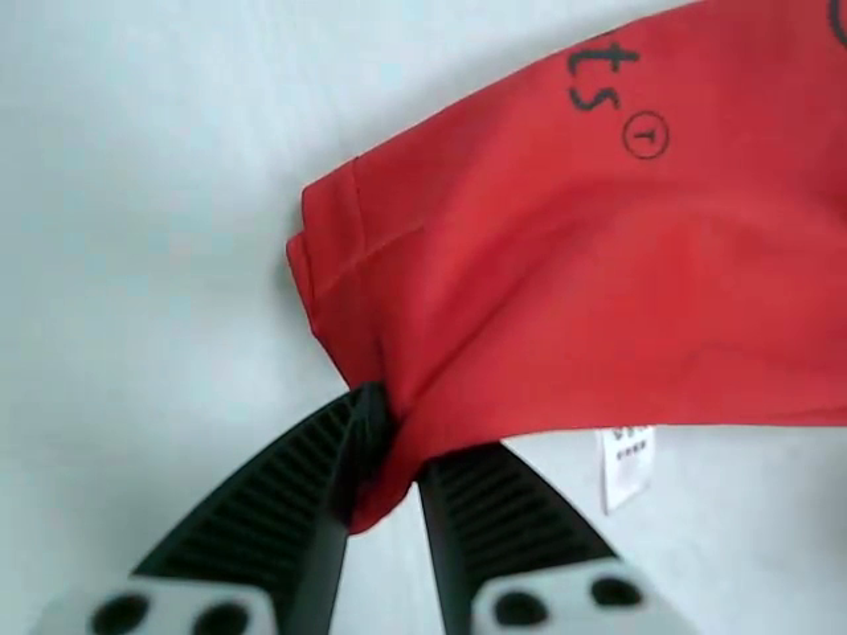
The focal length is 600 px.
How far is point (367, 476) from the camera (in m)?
0.123
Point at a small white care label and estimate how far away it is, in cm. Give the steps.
Position in the image: (626, 455)
Opposite edges: (601, 471), (652, 469)
Span in pixels = sqrt((652 - 601)^2 + (471 - 469)^2) = 51 px
True span ≈ 1.6 cm
Distance = focal length * true span / span in pixels = 600 * 1.6 / 51 = 18.8 cm
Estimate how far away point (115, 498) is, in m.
0.202
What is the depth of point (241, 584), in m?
0.080
